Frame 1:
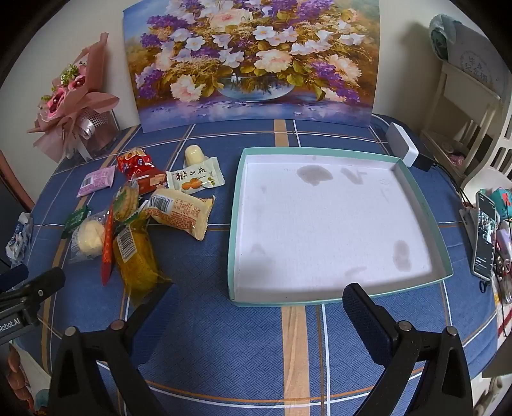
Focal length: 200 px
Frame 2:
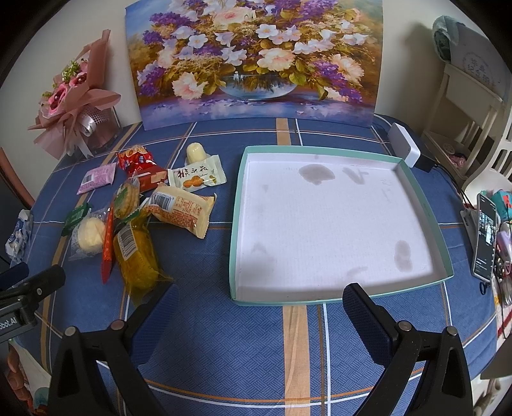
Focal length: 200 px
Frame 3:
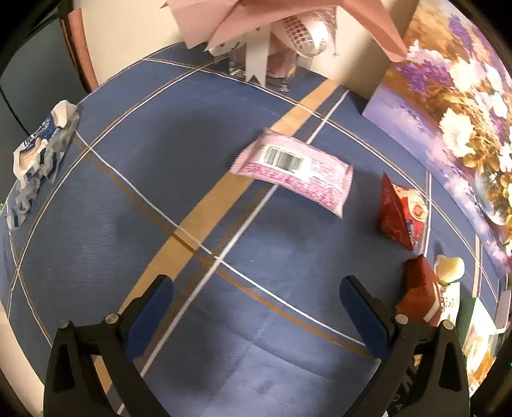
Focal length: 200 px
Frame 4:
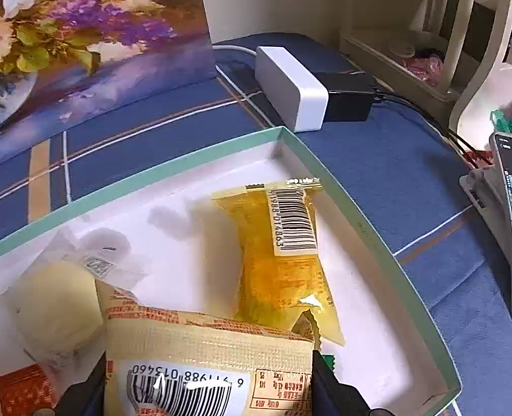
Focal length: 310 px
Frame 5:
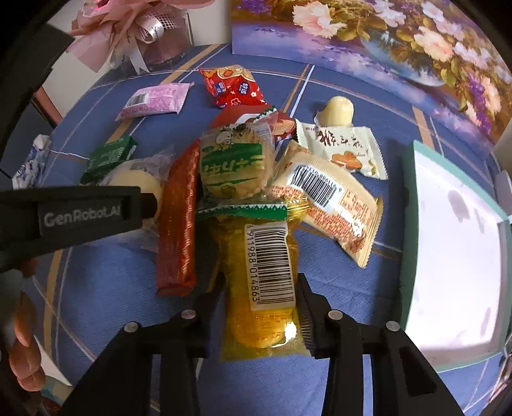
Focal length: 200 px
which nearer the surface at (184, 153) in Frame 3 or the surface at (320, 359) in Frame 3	the surface at (320, 359) in Frame 3
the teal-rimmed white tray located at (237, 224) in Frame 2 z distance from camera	218 millimetres
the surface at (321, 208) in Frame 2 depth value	252 millimetres
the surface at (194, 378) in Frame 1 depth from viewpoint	148 millimetres
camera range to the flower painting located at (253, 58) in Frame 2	298 millimetres
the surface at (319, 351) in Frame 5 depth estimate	61 millimetres
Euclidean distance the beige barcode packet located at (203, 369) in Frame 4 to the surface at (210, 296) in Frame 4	113 millimetres
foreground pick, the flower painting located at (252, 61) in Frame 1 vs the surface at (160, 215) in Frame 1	the surface at (160, 215) in Frame 1
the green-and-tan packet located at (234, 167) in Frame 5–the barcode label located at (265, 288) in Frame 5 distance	70 millimetres
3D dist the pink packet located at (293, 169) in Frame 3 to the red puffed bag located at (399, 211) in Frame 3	101 millimetres
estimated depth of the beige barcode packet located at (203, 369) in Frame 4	79 millimetres
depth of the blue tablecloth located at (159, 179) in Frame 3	172 millimetres
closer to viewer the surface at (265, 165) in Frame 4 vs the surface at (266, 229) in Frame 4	the surface at (266, 229) in Frame 4
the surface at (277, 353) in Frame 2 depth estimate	163 millimetres
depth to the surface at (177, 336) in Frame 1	174 millimetres
